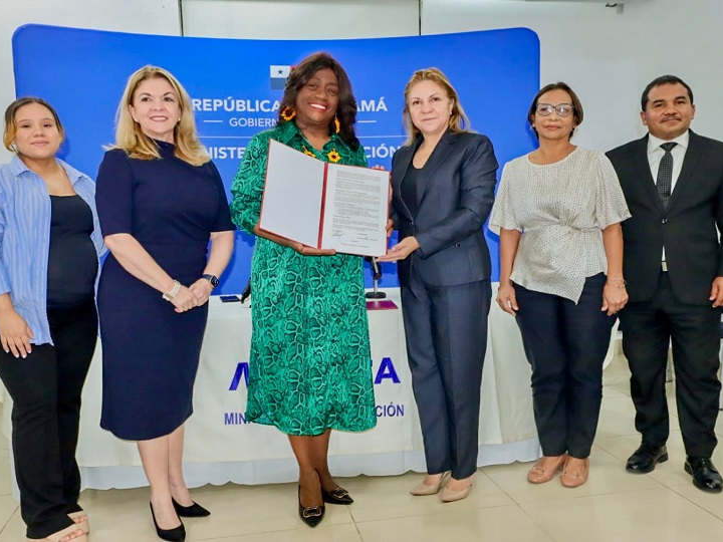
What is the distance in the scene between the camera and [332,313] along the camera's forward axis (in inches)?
88.5

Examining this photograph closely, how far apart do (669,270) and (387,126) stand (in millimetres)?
1977

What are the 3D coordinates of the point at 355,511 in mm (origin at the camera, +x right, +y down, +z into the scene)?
(-22, 954, 2482)

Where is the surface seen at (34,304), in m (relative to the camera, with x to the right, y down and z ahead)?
(-1.06, 0.11, 2.02)

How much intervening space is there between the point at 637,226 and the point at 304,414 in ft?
5.11

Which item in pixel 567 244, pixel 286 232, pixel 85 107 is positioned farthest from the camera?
pixel 85 107

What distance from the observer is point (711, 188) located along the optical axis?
251cm

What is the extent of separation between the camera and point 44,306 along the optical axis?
203 cm

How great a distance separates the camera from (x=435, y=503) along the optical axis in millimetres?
2537

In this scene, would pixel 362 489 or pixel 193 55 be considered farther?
pixel 193 55

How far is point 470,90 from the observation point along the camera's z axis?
3.94 metres

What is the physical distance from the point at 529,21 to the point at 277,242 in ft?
13.1

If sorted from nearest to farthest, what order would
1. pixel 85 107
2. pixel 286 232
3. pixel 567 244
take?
pixel 286 232, pixel 567 244, pixel 85 107

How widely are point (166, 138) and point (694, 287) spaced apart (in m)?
2.12

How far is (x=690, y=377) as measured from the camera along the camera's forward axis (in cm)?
262

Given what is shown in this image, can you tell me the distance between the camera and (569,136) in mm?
2545

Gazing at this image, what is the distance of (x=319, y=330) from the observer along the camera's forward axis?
7.33 ft

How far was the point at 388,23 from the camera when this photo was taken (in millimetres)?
4896

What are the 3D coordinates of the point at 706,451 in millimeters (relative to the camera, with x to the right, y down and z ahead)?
(1461, 764, 2660)

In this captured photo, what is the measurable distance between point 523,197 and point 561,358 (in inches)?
27.3

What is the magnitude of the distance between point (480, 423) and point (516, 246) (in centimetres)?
80

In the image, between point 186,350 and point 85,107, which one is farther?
point 85,107
